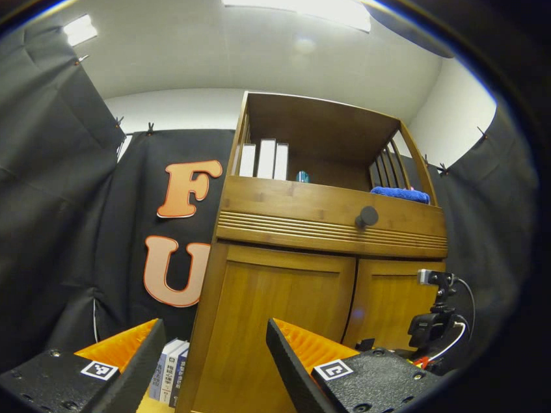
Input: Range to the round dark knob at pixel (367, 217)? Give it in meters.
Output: It's 0.352 m away.
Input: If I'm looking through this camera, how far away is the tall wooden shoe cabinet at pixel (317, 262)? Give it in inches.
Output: It's about 13.5 in away.
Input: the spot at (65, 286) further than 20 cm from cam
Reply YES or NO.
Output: YES.
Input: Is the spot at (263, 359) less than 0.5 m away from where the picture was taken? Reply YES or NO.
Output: YES.
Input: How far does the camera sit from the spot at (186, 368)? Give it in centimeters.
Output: Depth: 23.6 cm.
